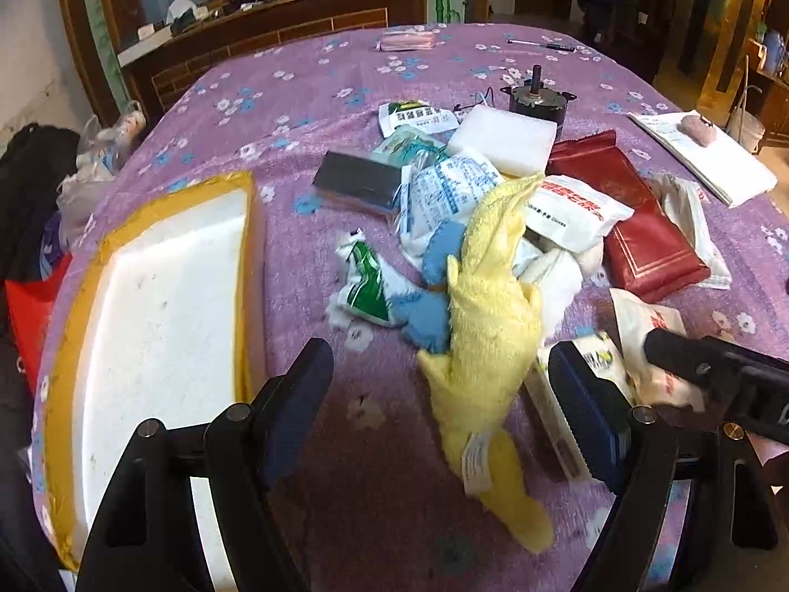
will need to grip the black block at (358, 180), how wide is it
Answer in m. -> Looks like 0.033 metres.
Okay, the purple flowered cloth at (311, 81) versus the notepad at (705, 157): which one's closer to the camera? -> Looks like the notepad.
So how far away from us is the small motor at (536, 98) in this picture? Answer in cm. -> Depth: 28.1 centimetres.
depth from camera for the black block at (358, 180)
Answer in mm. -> Looks like 243 millimetres.
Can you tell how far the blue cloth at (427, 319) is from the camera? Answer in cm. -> That's 17.0 centimetres.
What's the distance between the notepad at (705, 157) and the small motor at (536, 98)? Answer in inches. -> Roughly 9.8 inches in a straight line.
